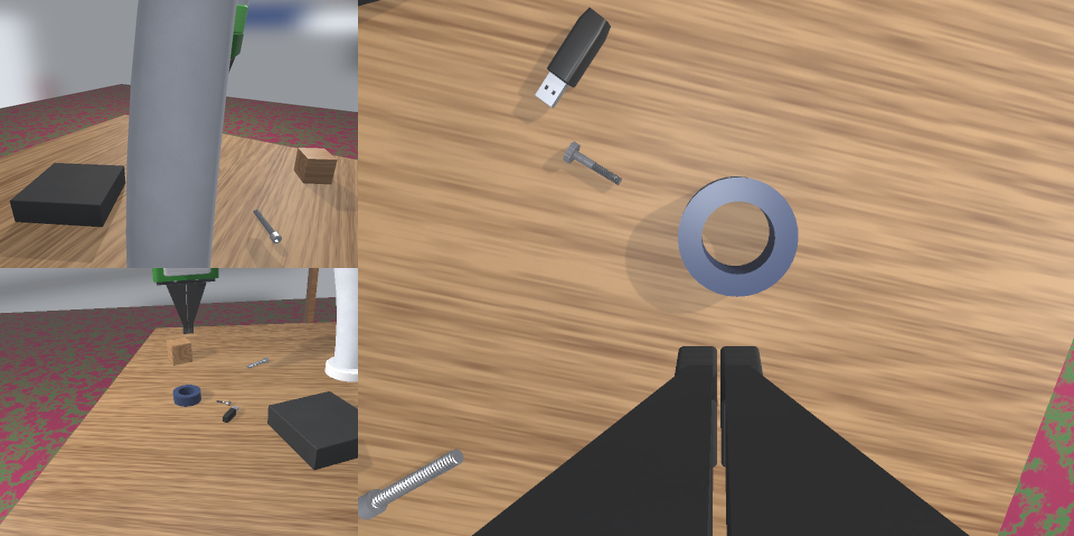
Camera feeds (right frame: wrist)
Estimate how far the plug located at (574,55) lies from the bolt located at (587,162) in the physical scene. approx. 43 mm
Find the real distance, not the image one, between the surface at (790,355) and the surface at (569,61). approx. 167 mm
Looking at this photo, what's the depth of the surface at (569,61)? approx. 203 mm
Is the surface at (793,68) more distant from the camera than 90 mm? yes
Would you say the plug located at (574,55) or the surface at (580,274) is farther from the camera? the surface at (580,274)
how far away is the surface at (550,280) from the camera in this shot approx. 235 mm
